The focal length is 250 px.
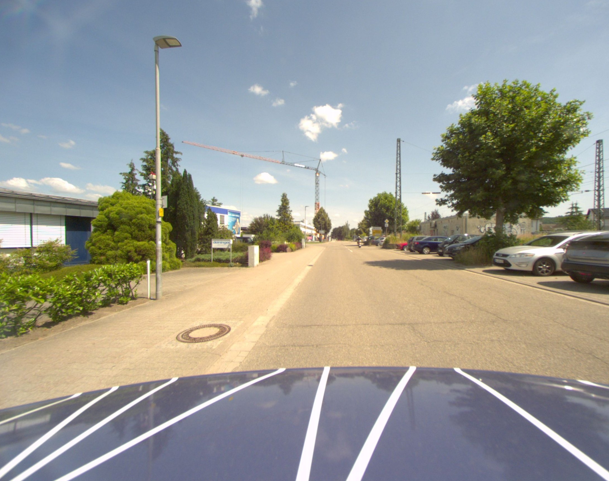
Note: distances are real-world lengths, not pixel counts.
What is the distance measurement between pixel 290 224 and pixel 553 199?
111 ft

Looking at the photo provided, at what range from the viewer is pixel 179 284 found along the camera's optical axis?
32.2 ft

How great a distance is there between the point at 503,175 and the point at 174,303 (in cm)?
1251

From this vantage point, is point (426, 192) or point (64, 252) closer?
point (64, 252)

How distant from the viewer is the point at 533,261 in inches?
305

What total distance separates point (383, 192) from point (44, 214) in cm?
4029

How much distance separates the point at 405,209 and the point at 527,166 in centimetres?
3346

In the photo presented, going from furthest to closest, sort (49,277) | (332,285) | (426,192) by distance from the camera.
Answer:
1. (426,192)
2. (49,277)
3. (332,285)

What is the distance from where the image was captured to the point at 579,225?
40.7 m

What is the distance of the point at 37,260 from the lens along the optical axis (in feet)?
33.4

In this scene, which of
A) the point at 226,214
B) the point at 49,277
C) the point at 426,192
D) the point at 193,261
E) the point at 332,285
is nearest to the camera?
the point at 332,285

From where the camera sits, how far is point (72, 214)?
13.1m

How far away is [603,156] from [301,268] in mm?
37416

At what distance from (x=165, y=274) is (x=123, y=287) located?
22.2ft

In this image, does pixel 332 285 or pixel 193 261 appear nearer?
pixel 332 285

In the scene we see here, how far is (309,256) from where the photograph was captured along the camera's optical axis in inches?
854

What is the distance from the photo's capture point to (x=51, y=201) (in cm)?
1238

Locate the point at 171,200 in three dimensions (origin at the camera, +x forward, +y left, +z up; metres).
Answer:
(15.62, 7.68, 2.32)

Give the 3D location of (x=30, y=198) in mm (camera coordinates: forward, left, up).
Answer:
(11900, 11524, 1781)

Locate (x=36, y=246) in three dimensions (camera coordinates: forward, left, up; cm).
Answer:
(1225, 1162, -25)

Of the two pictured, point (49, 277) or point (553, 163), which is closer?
point (49, 277)

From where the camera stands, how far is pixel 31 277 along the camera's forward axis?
10.2 meters

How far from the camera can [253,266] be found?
13.5m
